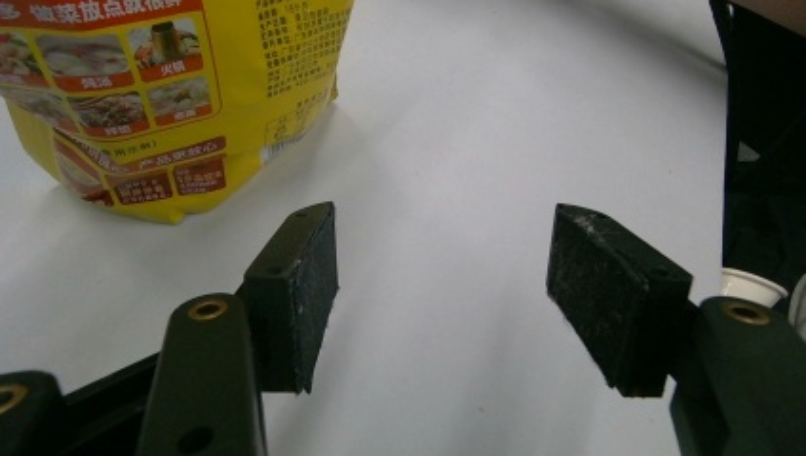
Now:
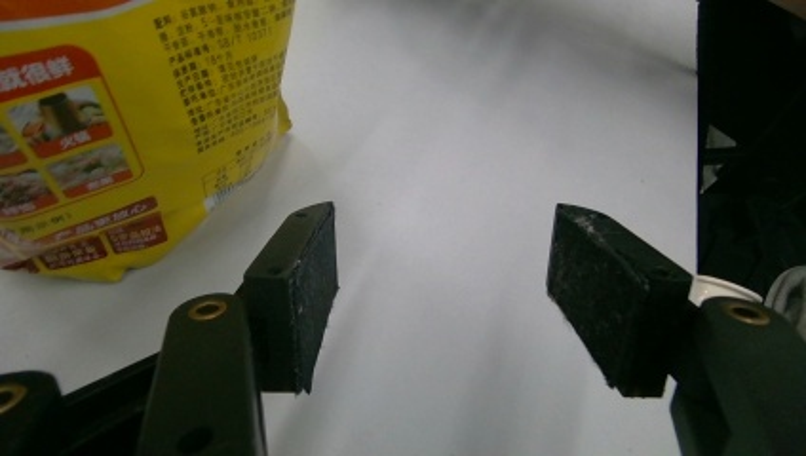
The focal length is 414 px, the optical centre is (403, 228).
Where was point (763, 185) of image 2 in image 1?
[789, 189]
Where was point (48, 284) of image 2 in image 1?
[117, 219]
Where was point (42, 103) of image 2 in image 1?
[154, 29]
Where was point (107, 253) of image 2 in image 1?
[172, 193]
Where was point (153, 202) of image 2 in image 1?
[222, 142]
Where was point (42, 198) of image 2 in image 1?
[138, 122]
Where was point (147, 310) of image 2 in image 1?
[203, 251]
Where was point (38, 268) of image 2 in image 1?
[113, 202]
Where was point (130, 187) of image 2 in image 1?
[207, 122]
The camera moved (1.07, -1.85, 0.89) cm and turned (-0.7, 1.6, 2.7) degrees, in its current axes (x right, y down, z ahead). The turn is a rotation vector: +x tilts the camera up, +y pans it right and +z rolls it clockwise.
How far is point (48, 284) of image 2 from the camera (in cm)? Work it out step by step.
In image 1: (117, 219)
Lens distortion: small
Without the rotation = (117, 219) rotated by (0.7, -1.6, -2.7) degrees = (99, 228)
Parallax in y = 228 − 284 = -56 px
Pixels from centre = 228 − 228 = 0 px
Depth = (focal length × move down − pixels from centre × move ahead) ÷ parallax = (414 × (-1.85) − 0 × 0.89) ÷ (-56) = (-765.9 − 0) ÷ (-56) = -765.9 ÷ (-56) = 13.7 cm
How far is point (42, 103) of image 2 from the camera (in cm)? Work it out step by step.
In image 1: (154, 29)
Lens distortion: small
Without the rotation = (154, 29) rotated by (0.7, -1.6, -2.7) degrees = (127, 32)
Parallax in x = 127 − 42 = 85 px
Pixels from centre = 127 − 403 = -276 px
Depth = (focal length × move right − pixels from centre × move ahead) ÷ parallax = (414 × 1.07 − (-276) × 0.89) ÷ 85 = (442.98 − (-245.64)) ÷ 85 = 688.62 ÷ 85 = 8.1 cm
